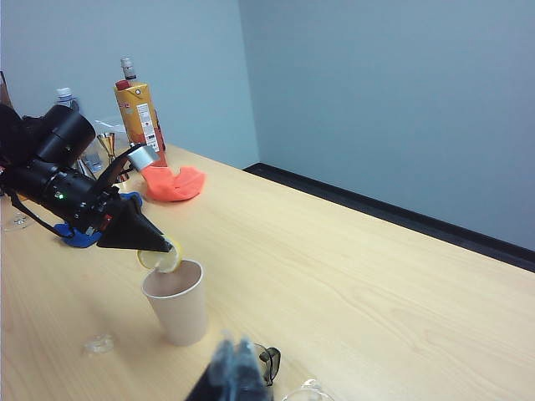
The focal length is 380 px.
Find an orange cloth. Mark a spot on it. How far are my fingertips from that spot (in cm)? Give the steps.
Where the fingertips would meet: pixel (236, 347), depth: about 9.6 cm
Orange cloth: pixel (165, 187), depth: about 85.7 cm
Ahead = object depth - fingertip depth = 85.7 - 9.6 = 76.1 cm
Right of the fingertips: about -23.1 cm
Down from the fingertips: about -6.3 cm
Total distance = sqrt(ahead^2 + right^2 + down^2) = sqrt(76.1^2 + (-23.1)^2 + (-6.3)^2) = 79.8 cm
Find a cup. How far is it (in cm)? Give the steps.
Location: (186, 308)
Edge pixels: (170, 272), (194, 341)
Apparent span = sqrt((194 - 170)^2 + (341 - 272)^2) = 73 px
Real span: about 9.6 cm
Distance = focal length * real span / apparent span = 380 * 9.6 / 73 = 50.0 cm
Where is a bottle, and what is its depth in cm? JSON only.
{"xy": [89, 158], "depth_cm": 104.4}
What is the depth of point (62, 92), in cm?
100.7
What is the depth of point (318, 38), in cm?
202.5
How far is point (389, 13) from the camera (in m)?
1.681
